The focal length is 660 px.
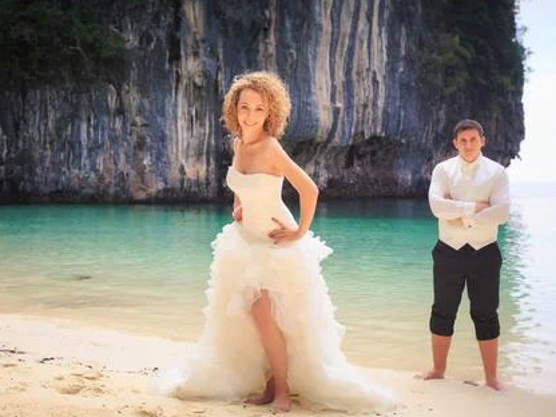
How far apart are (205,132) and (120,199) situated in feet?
14.1

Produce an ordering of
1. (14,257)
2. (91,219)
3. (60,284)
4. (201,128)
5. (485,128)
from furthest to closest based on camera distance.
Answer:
(485,128) → (201,128) → (91,219) → (14,257) → (60,284)

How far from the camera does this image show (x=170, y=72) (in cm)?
2583

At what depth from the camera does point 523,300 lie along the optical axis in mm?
7170

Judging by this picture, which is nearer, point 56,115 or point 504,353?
point 504,353

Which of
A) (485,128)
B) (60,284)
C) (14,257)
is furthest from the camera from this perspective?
(485,128)

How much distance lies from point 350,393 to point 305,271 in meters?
0.59

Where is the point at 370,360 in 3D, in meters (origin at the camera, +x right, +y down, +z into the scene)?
(0.65, 1.07, 4.69)

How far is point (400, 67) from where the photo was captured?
31.4 meters

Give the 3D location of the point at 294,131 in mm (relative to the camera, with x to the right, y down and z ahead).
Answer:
(711, -3283, 28255)

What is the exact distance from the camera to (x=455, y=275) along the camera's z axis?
12.1 ft

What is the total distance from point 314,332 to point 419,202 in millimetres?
29287

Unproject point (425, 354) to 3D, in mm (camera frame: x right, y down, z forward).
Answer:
(1073, 1063, 4852)

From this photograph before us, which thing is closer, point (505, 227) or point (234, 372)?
point (234, 372)

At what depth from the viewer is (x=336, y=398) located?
9.96ft

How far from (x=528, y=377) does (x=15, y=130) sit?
24063 mm

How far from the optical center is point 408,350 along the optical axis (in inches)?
195

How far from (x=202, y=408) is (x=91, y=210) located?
1986 centimetres

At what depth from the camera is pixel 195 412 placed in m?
2.82

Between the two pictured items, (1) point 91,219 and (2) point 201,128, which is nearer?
(1) point 91,219

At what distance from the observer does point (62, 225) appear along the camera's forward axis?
15922mm

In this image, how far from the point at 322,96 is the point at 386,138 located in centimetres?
516

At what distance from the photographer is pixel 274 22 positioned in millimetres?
26711
